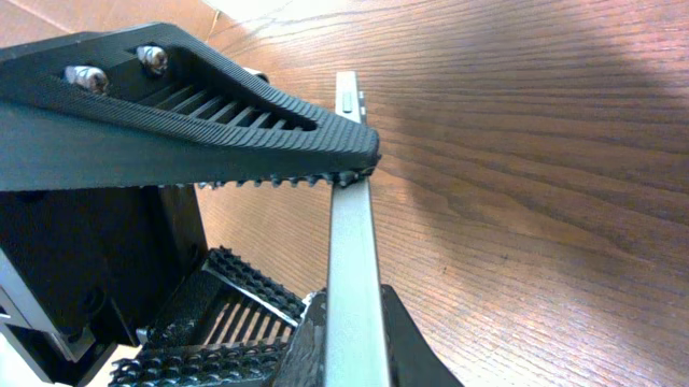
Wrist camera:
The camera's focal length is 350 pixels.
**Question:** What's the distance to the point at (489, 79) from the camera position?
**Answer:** 24.1 cm.

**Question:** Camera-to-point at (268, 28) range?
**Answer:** 56.4 cm.

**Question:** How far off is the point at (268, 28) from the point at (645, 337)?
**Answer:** 58.5 cm.

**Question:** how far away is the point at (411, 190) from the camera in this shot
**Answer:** 25.6 cm.

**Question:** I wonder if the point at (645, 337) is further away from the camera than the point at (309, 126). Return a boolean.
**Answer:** True

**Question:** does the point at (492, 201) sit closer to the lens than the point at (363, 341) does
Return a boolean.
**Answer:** False

